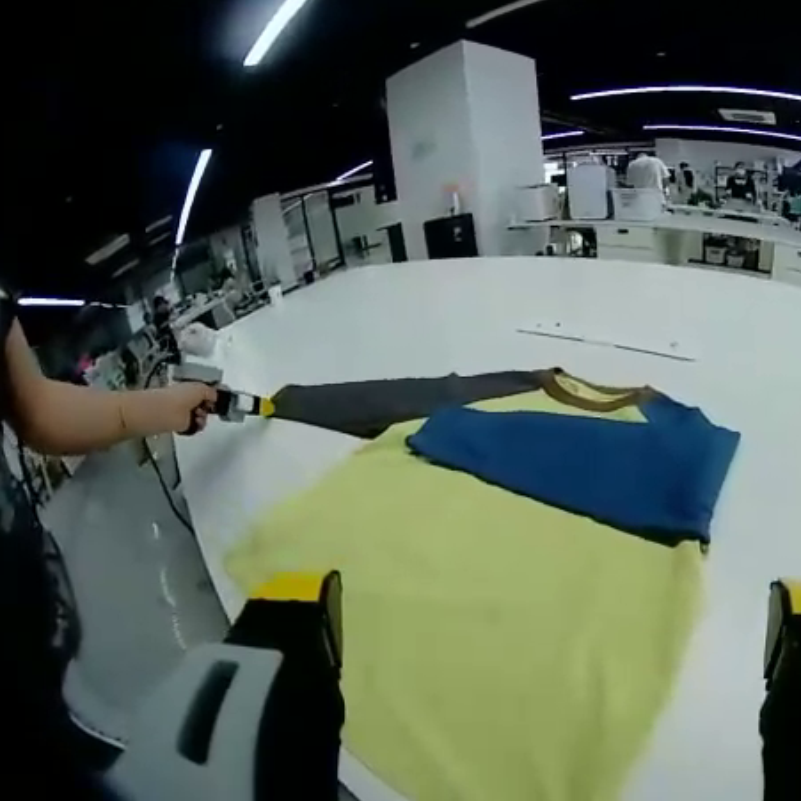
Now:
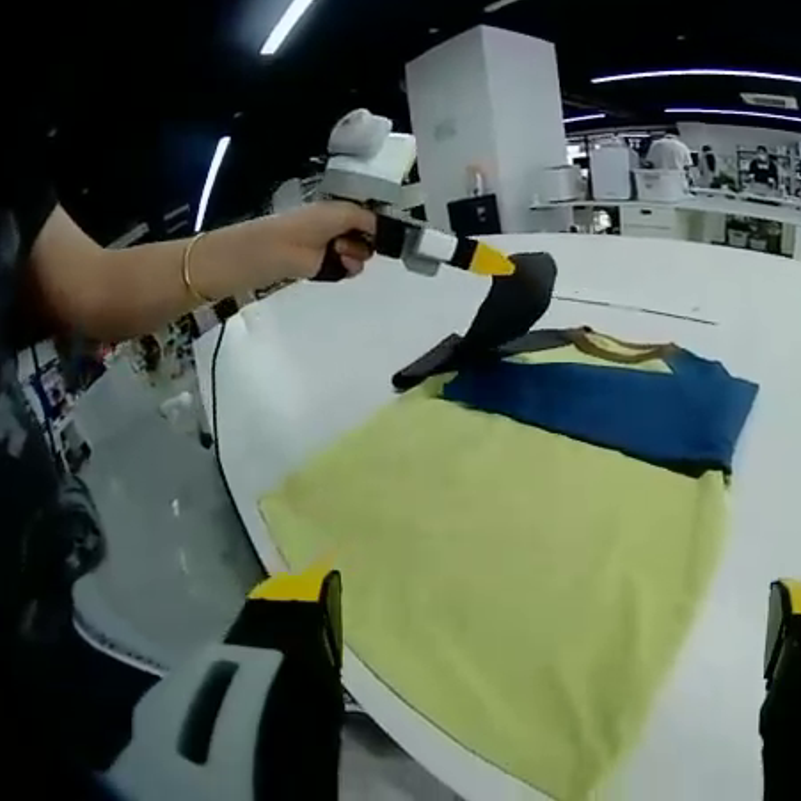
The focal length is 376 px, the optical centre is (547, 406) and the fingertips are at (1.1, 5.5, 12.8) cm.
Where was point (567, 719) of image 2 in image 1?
[540, 798]
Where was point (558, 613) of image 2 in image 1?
[526, 696]
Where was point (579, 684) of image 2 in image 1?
[551, 769]
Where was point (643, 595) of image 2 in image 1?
[614, 679]
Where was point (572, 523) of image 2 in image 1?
[540, 599]
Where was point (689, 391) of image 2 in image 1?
[666, 444]
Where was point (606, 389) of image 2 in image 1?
[577, 443]
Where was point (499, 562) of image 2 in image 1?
[465, 640]
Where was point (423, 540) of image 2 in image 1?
[387, 611]
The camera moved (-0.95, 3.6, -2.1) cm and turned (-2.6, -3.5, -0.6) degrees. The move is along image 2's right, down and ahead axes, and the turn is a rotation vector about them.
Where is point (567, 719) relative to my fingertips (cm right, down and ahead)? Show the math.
Match in image 1: (540, 798)
Lens distortion: too large to triangulate
Estimated depth: about 13.9 cm
Right of the camera: about 1.0 cm
Down from the camera: about 15.6 cm
Offset = (right, down, depth) - fingertips = (1.0, 15.6, 13.9) - (1.1, 5.5, 12.8) = (-0.1, 10.1, 1.1) cm
Would the fingertips close on that exact spot? no
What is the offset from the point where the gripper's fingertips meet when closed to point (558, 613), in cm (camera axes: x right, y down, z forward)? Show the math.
Match in image 1: (526, 696)
Lens distortion: too large to triangulate
Estimated depth: about 19.3 cm
Right of the camera: about 0.6 cm
Down from the camera: about 11.9 cm
Offset = (right, down, depth) - fingertips = (0.6, 11.9, 19.3) - (1.1, 5.5, 12.8) = (-0.5, 6.4, 6.5) cm
Would the fingertips close on that exact spot? no
